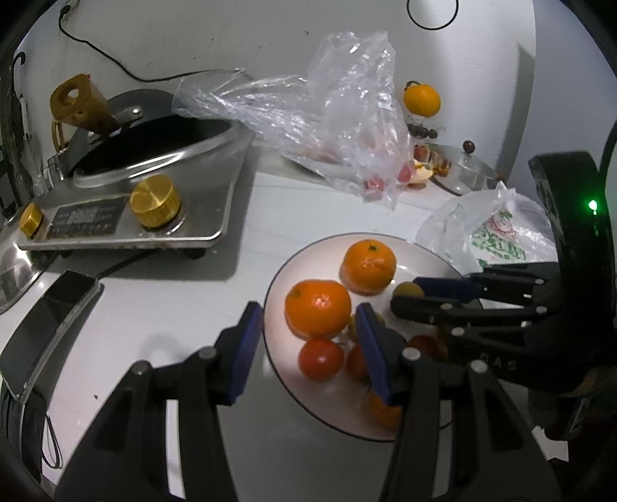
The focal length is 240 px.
Q: From where this photo was taken, how far away is the spot at pixel (187,280)? Give it in metres.
A: 0.203 m.
Q: Estimate depth: the spot at pixel (137,119). Give it in metres.
A: 0.242 m.
Q: camera to the spot at pixel (413,231) distance pls
Give it in metres.
A: 0.291 m.
Q: How much distance lies between the spot at pixel (356,101) and the spot at pixel (367,117), point to point? Give it in metres.
A: 0.033 m.
Q: Please report the distance between the lens and the spot at pixel (439,351). Give it in metres.
A: 0.132 m.
Q: Camera distance of the spot at pixel (278,335)? Give it in metres.
A: 0.144 m.
Q: Work out how far the spot at pixel (187,280) is from the spot at pixel (278,335). Give it in metres.
A: 0.116 m.
Q: From this vantage point, how far off is the spot at pixel (356,101)? Give it in metres.
A: 0.278 m.
